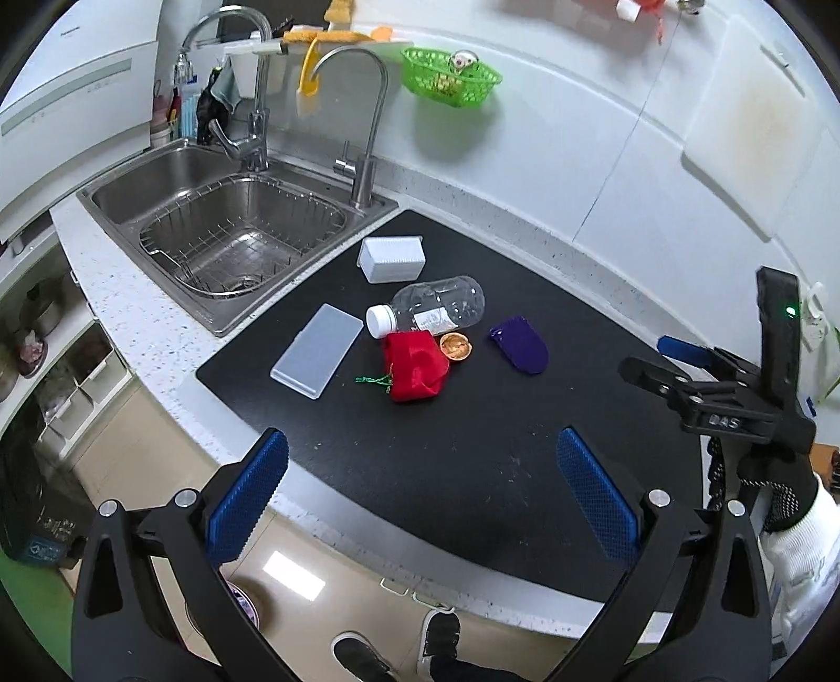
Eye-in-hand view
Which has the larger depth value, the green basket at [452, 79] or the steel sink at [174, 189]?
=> steel sink
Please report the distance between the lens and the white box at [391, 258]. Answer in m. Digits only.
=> 0.371
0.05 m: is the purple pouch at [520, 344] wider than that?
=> Yes.
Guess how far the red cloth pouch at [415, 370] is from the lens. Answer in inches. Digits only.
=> 10.9
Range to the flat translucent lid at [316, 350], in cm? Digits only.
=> 30.0
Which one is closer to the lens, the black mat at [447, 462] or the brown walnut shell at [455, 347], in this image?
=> black mat
